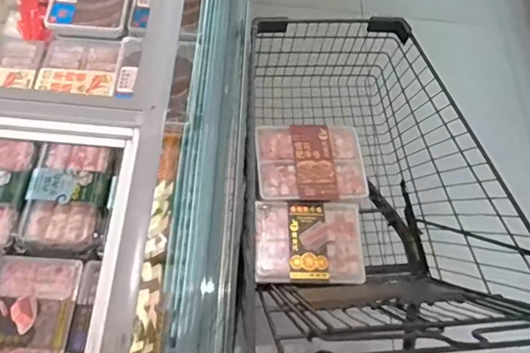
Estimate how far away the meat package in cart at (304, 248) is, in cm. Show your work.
Endpoints: (255, 242), (362, 242)
Physical size: about 22.2 cm
Size in pixels = 362 - 255 = 107 px
Focal length: about 480 px
Distance from the camera = focal length * physical size / size in pixels = 480 * 22.2 / 107 = 99.6 cm
